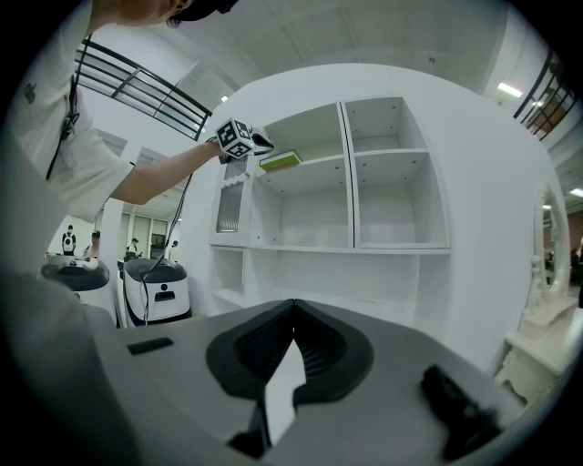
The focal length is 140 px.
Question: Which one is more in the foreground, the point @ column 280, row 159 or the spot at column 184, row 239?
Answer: point @ column 280, row 159

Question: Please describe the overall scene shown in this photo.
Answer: The photo is a wide-angle indoor view of a bright room with a white shelving unit against a white wall. On the left, someone in a white top extends an arm toward the shelves, near a green item. Part of a grey and black device fills the foreground, and a white mirror with an ornate frame stands on the right.

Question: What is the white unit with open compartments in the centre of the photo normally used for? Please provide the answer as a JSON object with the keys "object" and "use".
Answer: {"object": "shelving unit", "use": "storing and displaying items"}

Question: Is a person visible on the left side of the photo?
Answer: Yes, a person is visible on the left side of the photo.

